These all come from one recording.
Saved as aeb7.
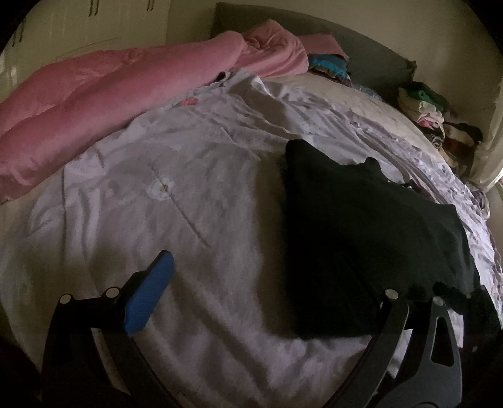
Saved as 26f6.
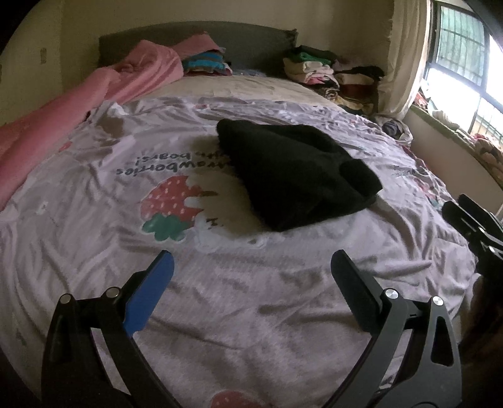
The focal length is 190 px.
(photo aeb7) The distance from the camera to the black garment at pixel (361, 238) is 163 mm.
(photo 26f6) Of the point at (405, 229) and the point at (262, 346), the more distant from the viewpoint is the point at (405, 229).
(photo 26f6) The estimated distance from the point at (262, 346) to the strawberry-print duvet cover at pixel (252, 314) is 30 mm.
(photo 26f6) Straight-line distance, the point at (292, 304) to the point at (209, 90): 1001 mm.
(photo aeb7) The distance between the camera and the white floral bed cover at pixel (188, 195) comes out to 192 mm.
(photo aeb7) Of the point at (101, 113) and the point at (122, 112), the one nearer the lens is the point at (101, 113).
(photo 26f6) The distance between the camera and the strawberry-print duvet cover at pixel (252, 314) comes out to 142 mm.
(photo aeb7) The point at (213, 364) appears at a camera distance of 88 mm.
